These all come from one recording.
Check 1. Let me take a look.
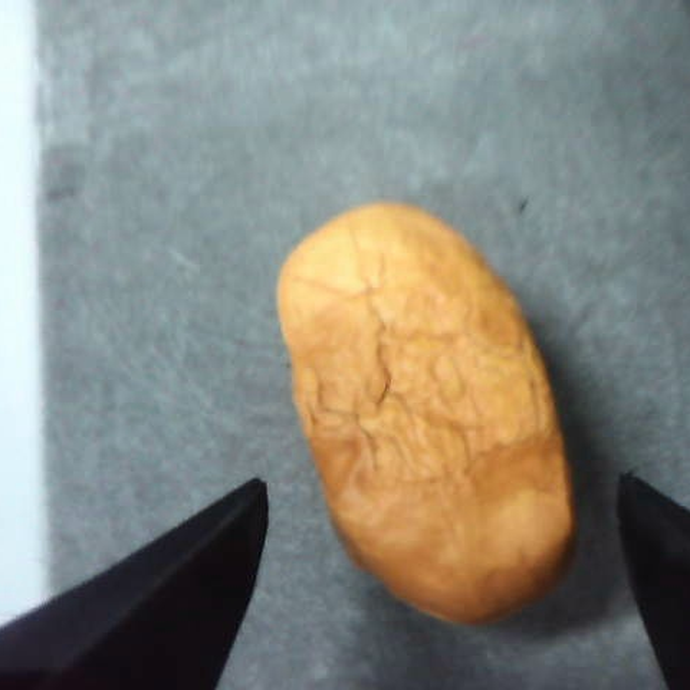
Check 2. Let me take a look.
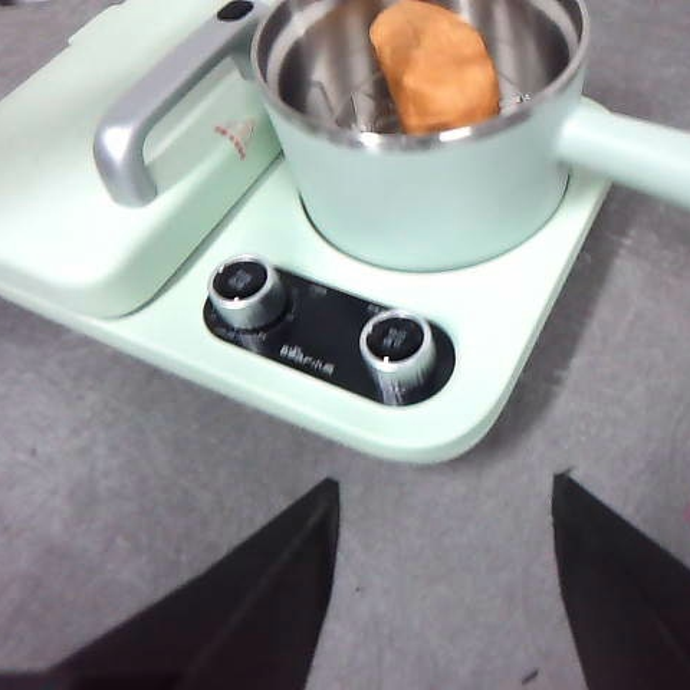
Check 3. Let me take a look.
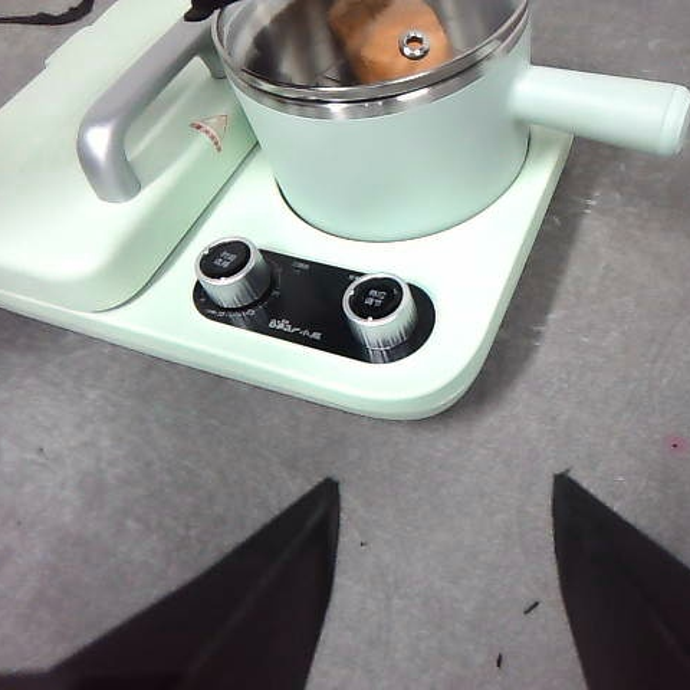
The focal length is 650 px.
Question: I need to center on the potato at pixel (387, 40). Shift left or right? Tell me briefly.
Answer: Going by the photo, left.

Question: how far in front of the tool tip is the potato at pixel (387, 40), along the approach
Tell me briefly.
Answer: About 24.4 cm.

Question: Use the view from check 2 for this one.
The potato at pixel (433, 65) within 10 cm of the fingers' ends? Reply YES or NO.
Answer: NO

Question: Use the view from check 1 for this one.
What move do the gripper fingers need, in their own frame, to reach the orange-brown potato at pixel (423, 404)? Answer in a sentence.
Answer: That's 0.4 cm left, 1.7 cm up and 0.5 cm forward.

